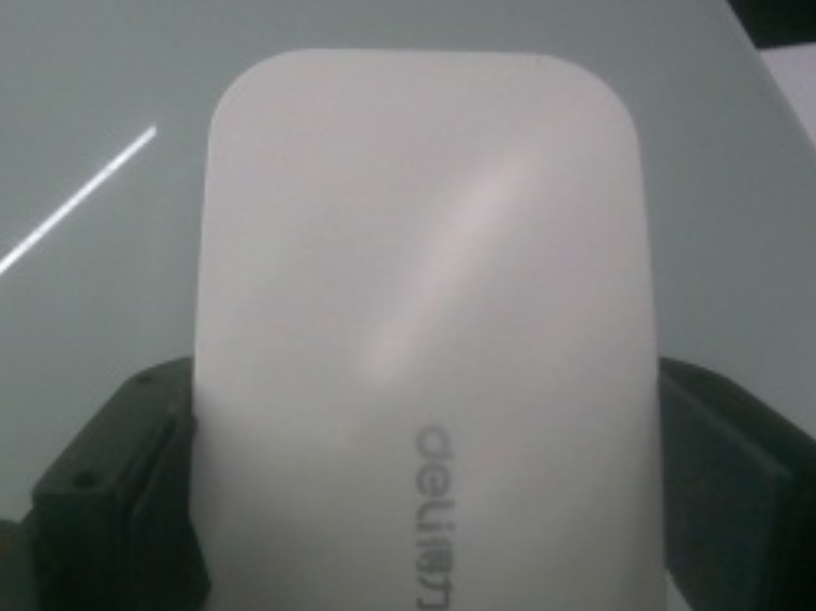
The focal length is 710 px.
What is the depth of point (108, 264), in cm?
10.1
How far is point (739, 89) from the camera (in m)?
0.184
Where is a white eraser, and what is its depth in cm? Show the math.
Pixel: (430, 466)
Opposite edges: (196, 401), (655, 401)
Span in the image = 655 − 196 = 459 px
Physical span ≈ 5.8 cm
Distance from the camera = focal length × physical span / span in the image = 710 × 5.8 / 459 = 9.0 cm
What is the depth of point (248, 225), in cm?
9.1
